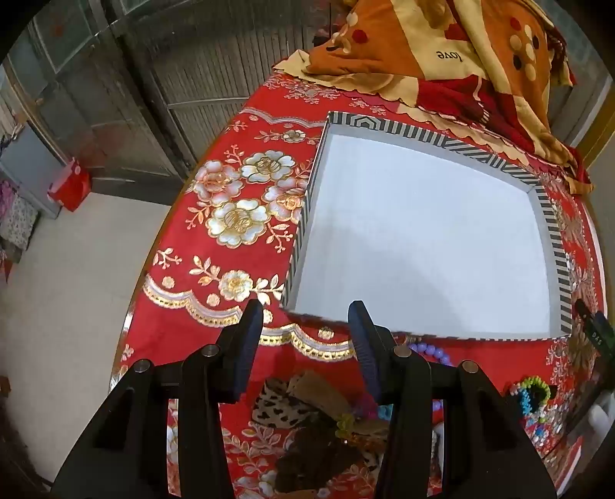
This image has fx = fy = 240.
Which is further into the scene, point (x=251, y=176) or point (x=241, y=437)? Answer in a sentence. I'd go with point (x=251, y=176).
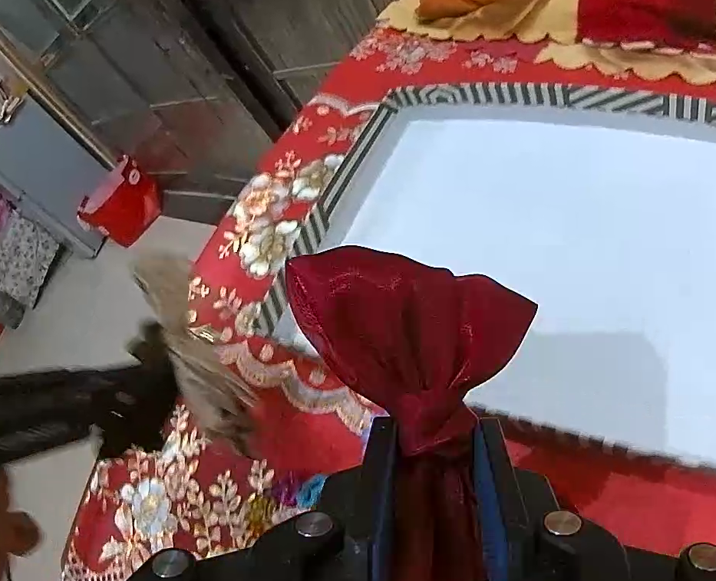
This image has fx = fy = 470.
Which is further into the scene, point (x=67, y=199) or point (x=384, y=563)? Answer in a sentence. I'd go with point (x=67, y=199).
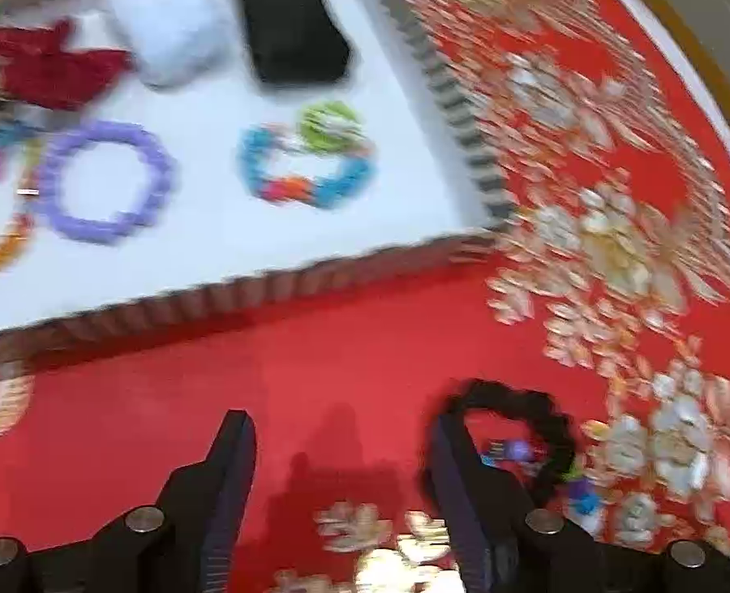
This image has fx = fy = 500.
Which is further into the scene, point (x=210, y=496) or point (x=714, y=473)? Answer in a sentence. I'd go with point (x=714, y=473).
